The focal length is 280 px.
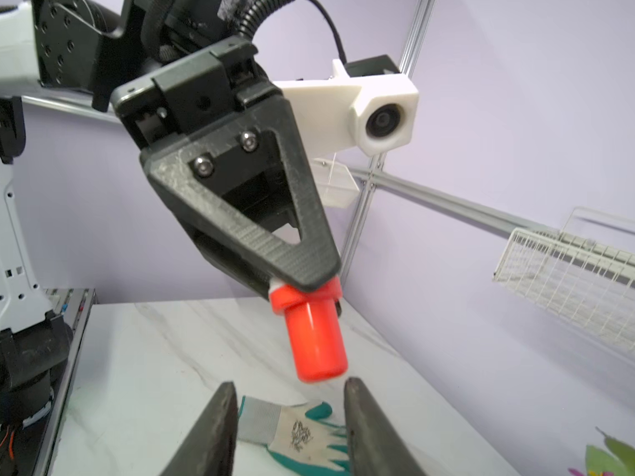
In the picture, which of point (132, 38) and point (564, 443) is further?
point (564, 443)

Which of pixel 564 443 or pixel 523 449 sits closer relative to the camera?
pixel 564 443

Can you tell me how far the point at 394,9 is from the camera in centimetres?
75.0

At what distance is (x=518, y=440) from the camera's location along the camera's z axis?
571 mm

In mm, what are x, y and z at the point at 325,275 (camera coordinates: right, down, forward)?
(2, 11, 89)

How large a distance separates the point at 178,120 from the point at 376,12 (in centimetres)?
81.6

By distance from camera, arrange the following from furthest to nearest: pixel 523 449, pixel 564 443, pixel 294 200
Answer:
pixel 523 449 > pixel 564 443 > pixel 294 200

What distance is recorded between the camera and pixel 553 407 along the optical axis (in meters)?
0.537

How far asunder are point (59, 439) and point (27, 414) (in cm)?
5.2

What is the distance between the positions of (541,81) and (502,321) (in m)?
0.435

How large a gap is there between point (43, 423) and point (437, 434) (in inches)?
25.64

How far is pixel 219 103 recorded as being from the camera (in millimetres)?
116

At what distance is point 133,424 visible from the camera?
0.398m

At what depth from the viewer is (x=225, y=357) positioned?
0.572m

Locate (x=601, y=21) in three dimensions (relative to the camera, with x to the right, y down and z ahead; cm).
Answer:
(46.2, -33.3, 50.7)

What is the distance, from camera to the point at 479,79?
66.4 centimetres

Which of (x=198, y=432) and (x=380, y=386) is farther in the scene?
(x=380, y=386)

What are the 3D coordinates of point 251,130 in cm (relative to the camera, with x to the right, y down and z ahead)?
(-2.8, -4.2, 11.4)

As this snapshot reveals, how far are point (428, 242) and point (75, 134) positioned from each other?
0.825m

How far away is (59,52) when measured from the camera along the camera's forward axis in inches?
6.89

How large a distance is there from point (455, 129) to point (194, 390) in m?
0.771

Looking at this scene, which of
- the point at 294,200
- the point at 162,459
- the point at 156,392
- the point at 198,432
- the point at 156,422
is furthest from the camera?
the point at 156,392

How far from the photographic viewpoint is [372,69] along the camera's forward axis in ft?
0.514
